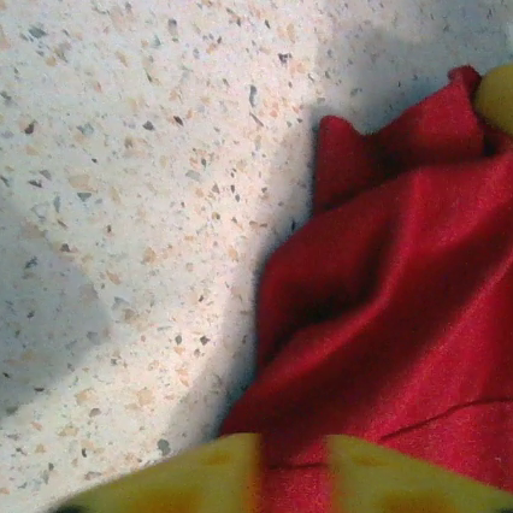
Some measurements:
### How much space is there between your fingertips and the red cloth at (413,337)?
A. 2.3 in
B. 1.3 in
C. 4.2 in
A.

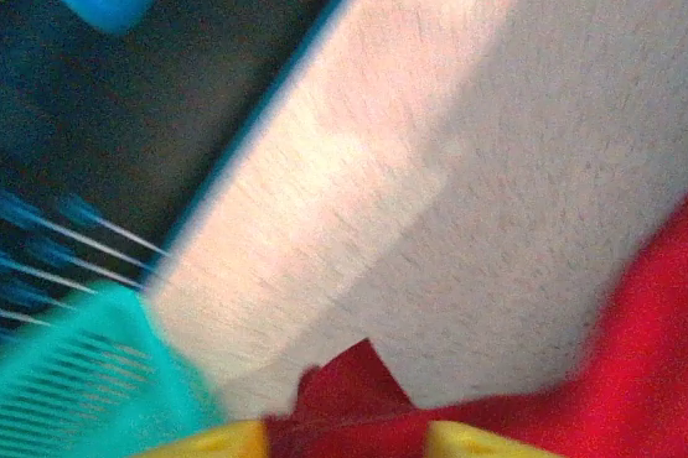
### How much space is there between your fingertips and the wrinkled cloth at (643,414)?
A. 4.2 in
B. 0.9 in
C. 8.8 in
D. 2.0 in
C.

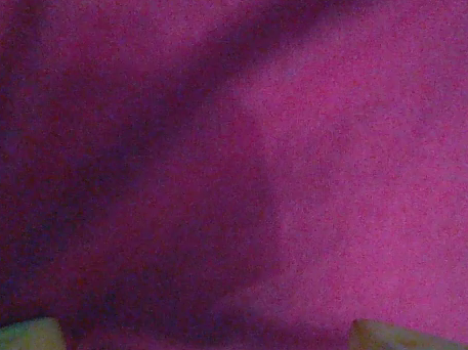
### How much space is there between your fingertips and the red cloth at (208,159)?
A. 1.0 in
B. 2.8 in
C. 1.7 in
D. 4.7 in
C.

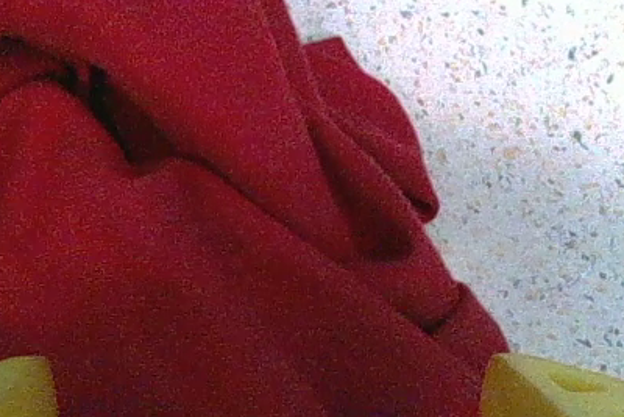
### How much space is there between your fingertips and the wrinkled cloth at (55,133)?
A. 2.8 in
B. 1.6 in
A.

